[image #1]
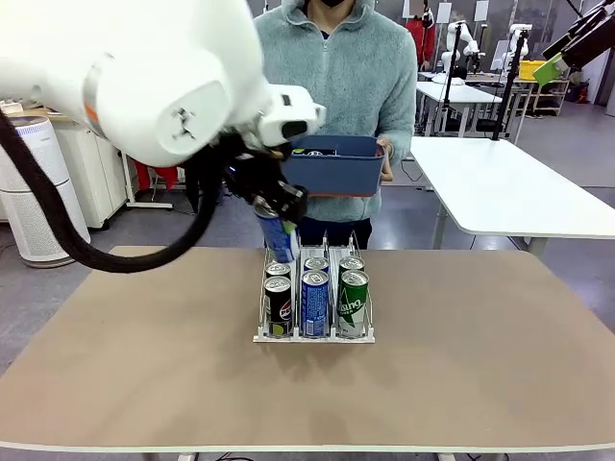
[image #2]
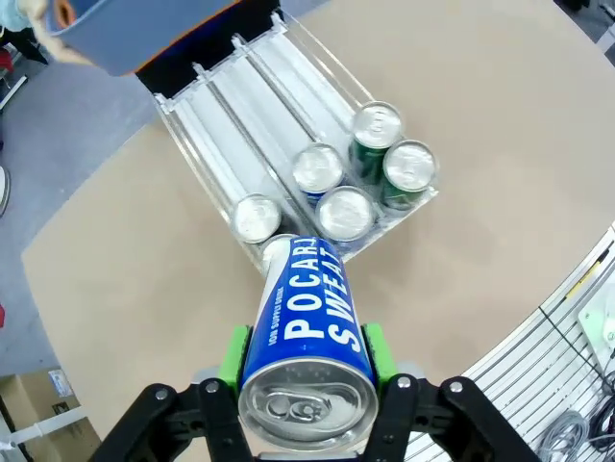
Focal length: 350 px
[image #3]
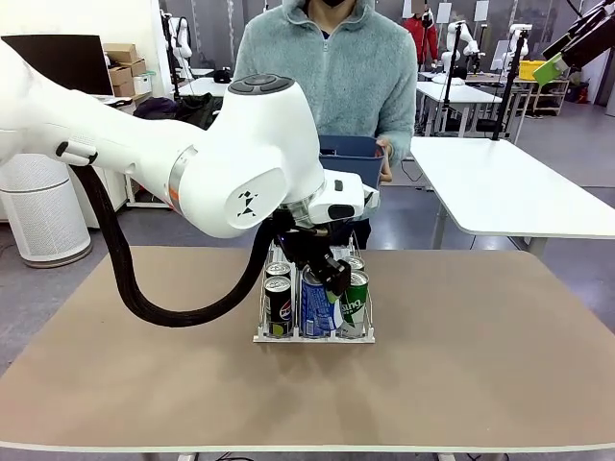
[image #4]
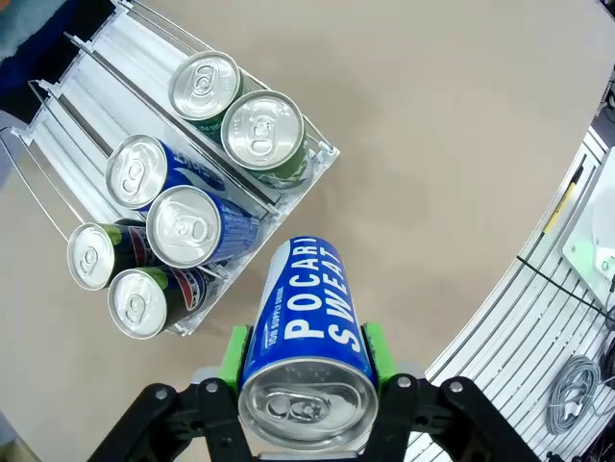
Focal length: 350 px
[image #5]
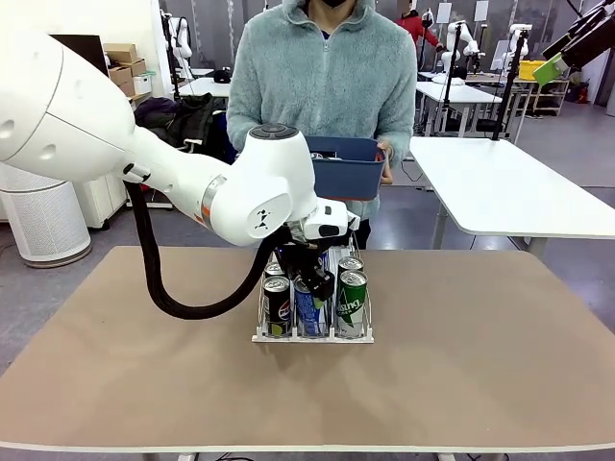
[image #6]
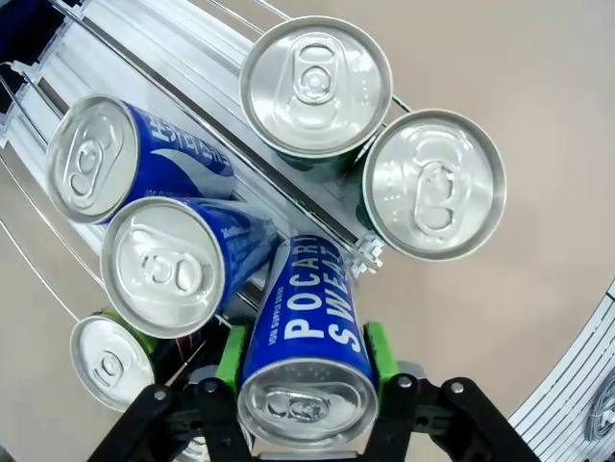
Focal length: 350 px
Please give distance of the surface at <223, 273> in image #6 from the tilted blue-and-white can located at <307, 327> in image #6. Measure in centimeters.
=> 3.5
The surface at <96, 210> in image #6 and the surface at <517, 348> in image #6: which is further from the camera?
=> surface at <517, 348> in image #6
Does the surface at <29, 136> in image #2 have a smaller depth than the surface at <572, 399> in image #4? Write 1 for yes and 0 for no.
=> 0
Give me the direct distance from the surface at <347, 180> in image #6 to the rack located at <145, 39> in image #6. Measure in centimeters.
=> 21.3
